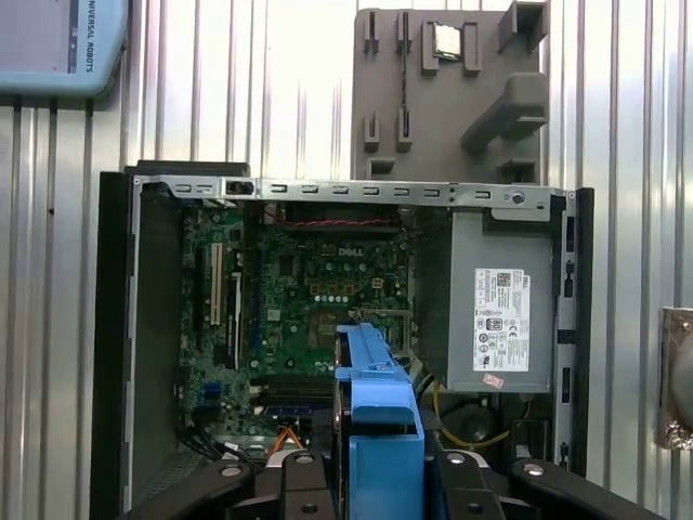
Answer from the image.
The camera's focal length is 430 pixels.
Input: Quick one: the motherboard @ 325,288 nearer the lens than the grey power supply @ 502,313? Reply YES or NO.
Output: NO.
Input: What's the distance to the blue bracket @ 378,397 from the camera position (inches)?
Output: Roughly 5.0 in from the viewpoint.
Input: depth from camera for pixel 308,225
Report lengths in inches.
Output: I'd estimate 12.6 in.
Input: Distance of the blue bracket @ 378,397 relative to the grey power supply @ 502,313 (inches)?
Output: ~8.9 in
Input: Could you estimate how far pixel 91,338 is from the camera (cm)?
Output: The depth is 47.8 cm.
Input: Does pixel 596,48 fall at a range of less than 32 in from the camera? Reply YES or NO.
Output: YES.
